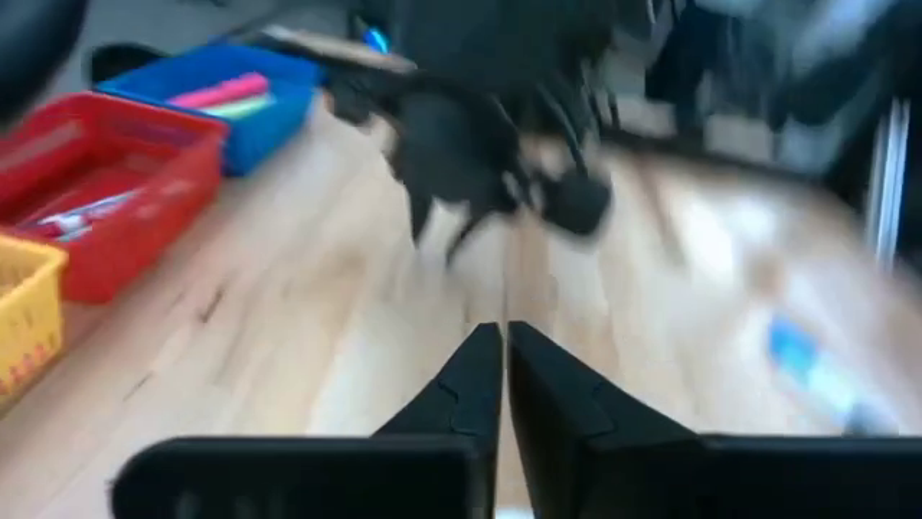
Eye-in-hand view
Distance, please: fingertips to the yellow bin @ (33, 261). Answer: 23.5 centimeters
